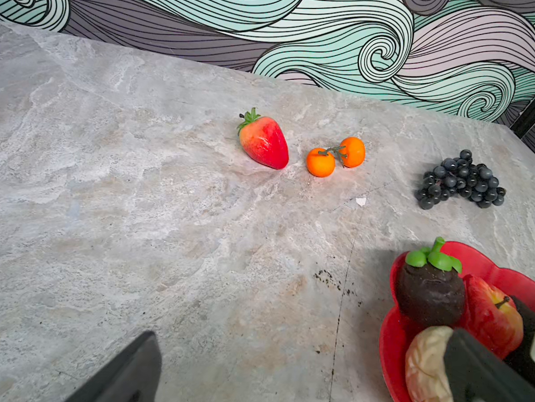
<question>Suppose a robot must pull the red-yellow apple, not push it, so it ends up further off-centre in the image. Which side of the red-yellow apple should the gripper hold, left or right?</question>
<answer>right</answer>
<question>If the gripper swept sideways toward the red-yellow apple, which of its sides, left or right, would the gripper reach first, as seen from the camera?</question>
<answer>left</answer>
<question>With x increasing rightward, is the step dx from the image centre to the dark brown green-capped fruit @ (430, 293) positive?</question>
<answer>yes</answer>
